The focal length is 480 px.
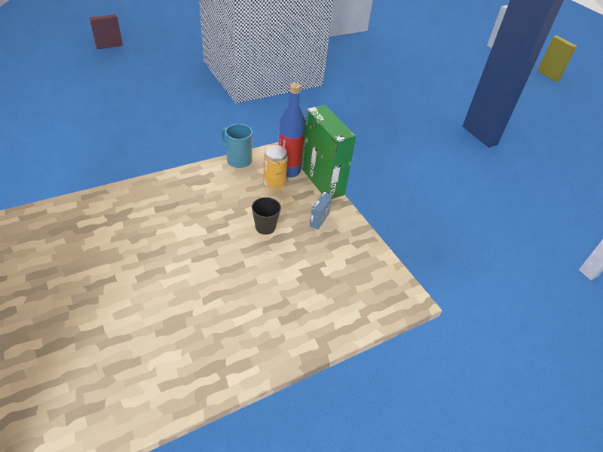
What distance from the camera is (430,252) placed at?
2.281 m

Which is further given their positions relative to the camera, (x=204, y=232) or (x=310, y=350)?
(x=204, y=232)

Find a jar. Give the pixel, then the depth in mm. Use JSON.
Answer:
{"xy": [275, 166], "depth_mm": 1396}

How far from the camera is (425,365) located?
185.9cm

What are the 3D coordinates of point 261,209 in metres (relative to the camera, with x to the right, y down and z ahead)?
(-0.111, -0.046, 1.336)

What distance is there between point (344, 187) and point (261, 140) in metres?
1.466

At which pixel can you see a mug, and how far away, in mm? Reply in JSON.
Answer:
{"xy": [238, 147], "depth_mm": 1463}

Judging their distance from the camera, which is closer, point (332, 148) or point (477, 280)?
point (332, 148)

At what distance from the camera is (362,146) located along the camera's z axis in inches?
111.90

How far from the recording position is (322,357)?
1077mm

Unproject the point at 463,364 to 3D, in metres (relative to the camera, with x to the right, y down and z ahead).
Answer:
(0.638, 0.548, 1.874)

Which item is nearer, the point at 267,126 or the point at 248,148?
the point at 248,148

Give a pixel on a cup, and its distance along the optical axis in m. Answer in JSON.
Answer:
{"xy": [265, 210], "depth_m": 1.341}

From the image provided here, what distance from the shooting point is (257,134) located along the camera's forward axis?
112.01 inches

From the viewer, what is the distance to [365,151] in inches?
110.57

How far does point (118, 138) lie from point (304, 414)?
1.881 meters

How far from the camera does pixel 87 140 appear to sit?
8.787 ft

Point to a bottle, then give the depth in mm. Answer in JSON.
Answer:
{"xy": [292, 132], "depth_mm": 1384}

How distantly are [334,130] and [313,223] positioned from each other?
0.870 feet

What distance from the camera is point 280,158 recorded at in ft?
4.534

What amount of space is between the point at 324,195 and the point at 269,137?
5.145 ft
